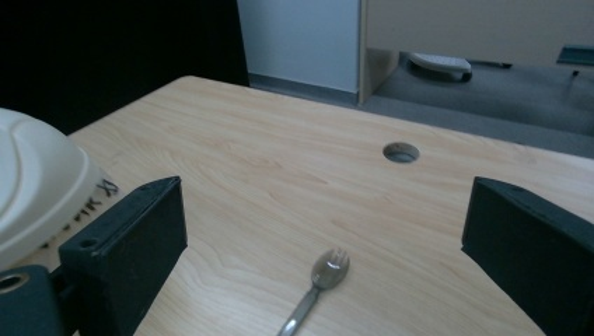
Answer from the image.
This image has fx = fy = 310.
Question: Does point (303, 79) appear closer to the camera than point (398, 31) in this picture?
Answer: Nope

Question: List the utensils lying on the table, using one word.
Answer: Spork

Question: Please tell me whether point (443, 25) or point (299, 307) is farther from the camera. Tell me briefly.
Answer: Point (443, 25) is farther.

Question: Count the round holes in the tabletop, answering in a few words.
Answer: One round hole

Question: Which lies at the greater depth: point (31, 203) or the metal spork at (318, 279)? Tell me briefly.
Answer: My answer is the metal spork at (318, 279).

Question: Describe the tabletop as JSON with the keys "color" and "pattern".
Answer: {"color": "light brown", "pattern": "wood grain"}

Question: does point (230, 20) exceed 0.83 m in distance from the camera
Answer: Yep

